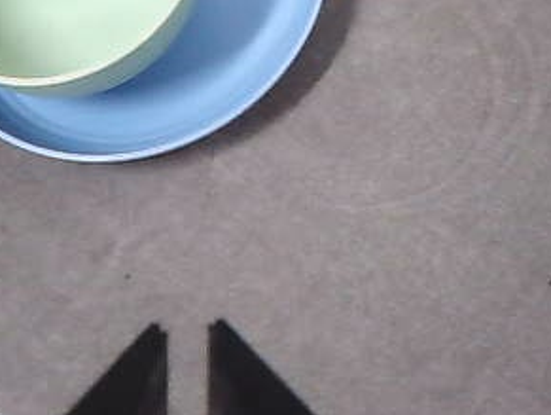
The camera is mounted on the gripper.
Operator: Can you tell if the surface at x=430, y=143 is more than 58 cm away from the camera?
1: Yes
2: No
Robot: 2
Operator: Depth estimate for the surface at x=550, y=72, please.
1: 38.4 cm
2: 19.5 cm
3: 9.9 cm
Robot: 1
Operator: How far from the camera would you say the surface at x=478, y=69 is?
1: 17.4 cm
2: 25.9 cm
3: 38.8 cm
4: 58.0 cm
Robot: 3
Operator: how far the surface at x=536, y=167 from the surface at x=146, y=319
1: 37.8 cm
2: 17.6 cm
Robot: 2
